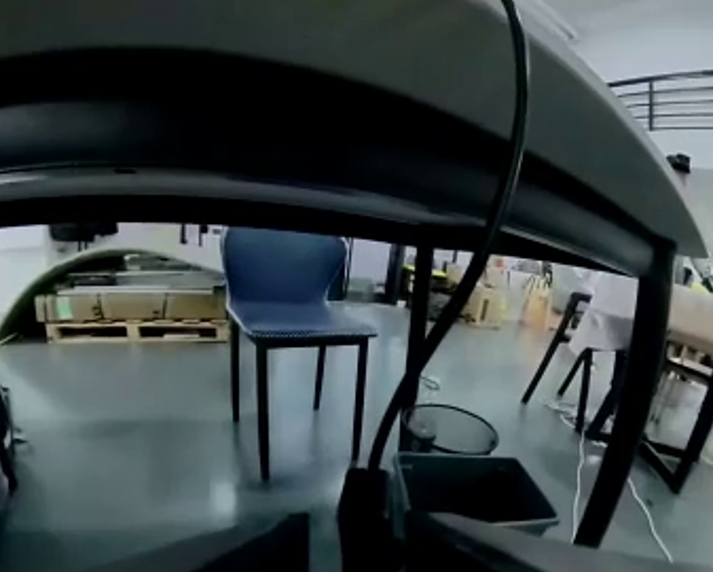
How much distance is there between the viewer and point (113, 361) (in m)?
1.424

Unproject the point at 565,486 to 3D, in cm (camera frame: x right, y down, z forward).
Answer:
(76.0, 67.1, 87.3)

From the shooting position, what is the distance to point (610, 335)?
44.49 inches

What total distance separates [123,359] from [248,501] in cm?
125.9

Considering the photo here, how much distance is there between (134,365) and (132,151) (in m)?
1.721

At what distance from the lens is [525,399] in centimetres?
156.0

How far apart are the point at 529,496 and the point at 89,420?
1.376 meters

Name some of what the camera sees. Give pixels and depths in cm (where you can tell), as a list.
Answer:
- black inline switch (360, 532)
- blue chair (288, 297): 112.1 cm

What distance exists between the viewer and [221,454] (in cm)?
85.5

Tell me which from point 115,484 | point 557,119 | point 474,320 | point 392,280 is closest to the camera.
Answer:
point 557,119

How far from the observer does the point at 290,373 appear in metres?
1.538

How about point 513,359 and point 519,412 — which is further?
point 513,359

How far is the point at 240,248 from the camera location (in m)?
1.008

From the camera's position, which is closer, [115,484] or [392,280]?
[115,484]

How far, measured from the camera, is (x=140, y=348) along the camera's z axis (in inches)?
64.57

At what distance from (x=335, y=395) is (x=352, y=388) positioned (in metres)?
0.121

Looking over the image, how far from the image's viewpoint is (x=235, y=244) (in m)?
0.997

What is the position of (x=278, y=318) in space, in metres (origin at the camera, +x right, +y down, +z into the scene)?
(-0.229, 0.092, 0.921)
